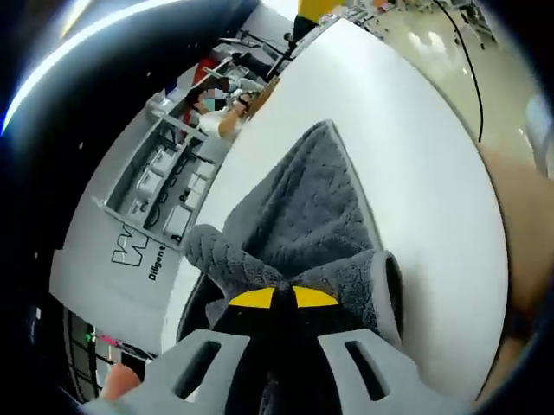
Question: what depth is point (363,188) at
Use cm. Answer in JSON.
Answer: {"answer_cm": 14.5}

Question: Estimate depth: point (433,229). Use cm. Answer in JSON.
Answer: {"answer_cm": 8.2}

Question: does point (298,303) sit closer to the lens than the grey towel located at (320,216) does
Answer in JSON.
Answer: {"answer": true}

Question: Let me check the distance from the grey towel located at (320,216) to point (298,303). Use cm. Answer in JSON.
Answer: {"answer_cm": 9.8}

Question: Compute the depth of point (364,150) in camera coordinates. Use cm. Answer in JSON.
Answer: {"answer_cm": 16.3}

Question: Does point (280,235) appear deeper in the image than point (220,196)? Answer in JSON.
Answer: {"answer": false}

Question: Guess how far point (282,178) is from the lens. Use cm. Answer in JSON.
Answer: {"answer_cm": 24.4}

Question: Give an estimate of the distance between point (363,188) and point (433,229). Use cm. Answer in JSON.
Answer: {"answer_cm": 7.3}

